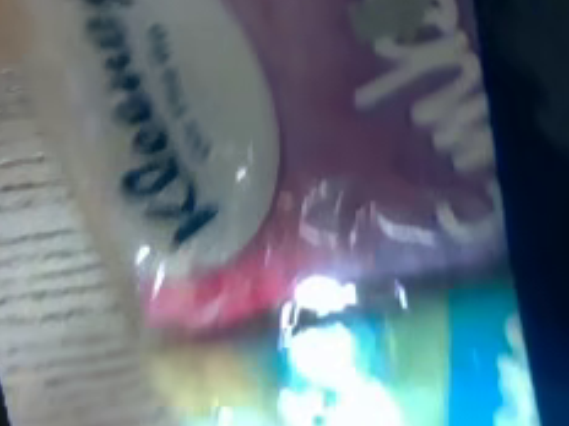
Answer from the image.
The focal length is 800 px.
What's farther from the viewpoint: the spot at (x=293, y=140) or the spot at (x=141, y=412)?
spot at (x=141, y=412)
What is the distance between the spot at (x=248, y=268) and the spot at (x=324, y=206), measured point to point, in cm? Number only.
1.0
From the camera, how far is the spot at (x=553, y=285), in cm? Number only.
7.8
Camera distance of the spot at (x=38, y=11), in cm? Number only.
7.8
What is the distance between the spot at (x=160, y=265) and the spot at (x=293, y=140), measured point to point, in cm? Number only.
2.0
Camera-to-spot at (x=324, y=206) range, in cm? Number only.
7.7
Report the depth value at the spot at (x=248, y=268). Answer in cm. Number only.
8.2
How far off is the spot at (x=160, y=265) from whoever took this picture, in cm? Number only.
8.5
